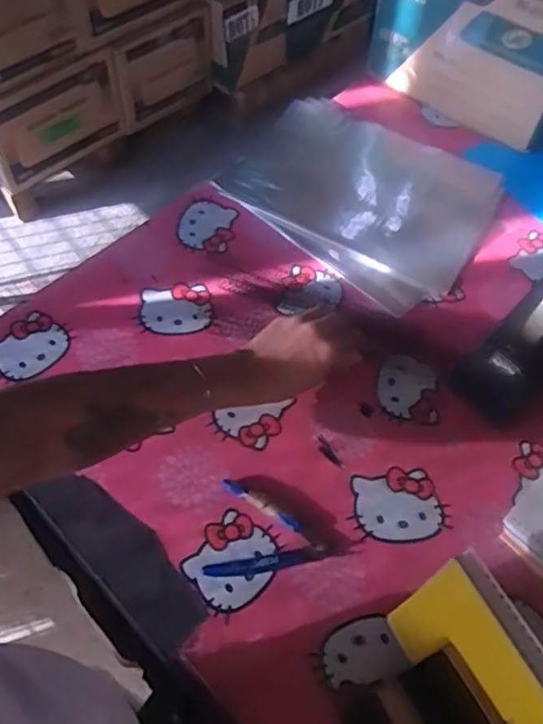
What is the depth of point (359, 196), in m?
0.819
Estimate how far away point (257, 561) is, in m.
0.565
